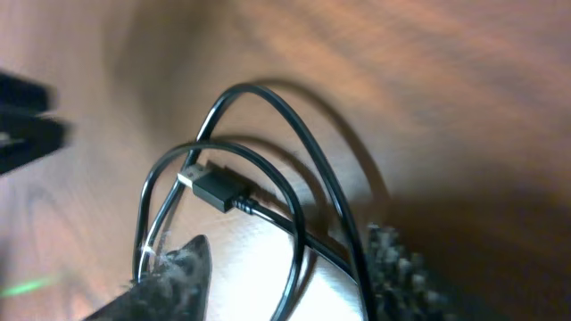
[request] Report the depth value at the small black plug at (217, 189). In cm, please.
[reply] 12.6 cm.
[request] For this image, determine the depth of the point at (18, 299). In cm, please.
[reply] 27.2 cm.
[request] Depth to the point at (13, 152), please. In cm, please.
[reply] 13.1 cm.
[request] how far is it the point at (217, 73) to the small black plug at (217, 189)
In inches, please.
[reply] 2.3 in.
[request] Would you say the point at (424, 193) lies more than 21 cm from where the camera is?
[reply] No.
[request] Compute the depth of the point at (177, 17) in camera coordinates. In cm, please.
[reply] 16.2 cm.
